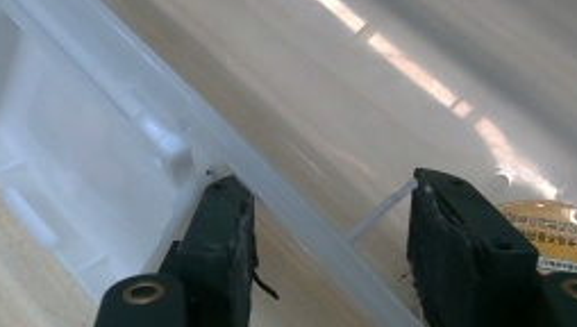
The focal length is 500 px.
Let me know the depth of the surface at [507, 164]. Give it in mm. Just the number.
181
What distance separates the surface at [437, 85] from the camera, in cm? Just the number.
19.1
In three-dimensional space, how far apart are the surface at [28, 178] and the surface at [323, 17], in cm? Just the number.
13.1
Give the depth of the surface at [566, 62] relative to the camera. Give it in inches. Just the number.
7.6
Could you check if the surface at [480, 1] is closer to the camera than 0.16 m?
no
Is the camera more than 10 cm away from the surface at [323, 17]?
yes
